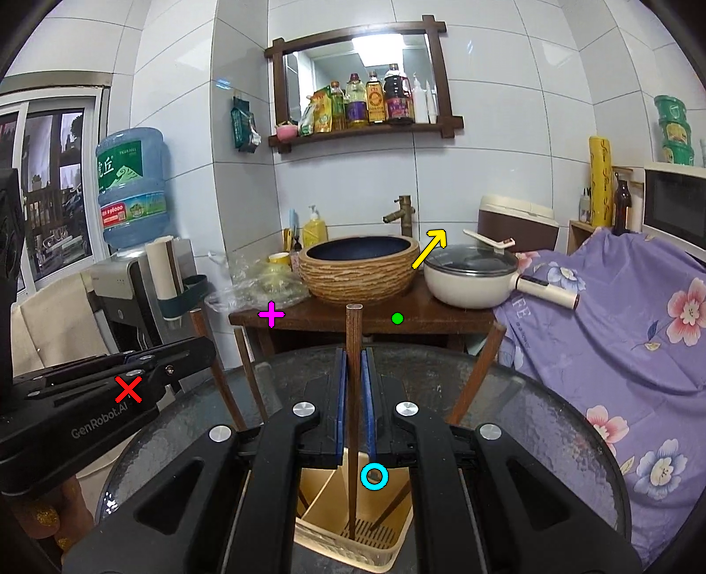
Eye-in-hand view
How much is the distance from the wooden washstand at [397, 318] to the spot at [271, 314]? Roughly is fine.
Around 38 centimeters.
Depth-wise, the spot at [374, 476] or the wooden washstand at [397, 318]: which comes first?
That's the spot at [374, 476].
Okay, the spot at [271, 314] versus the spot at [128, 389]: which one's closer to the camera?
The spot at [128, 389] is closest.
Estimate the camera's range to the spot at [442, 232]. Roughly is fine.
Looks like 103 centimeters.
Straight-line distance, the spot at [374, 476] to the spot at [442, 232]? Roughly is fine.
I get 98 centimeters.
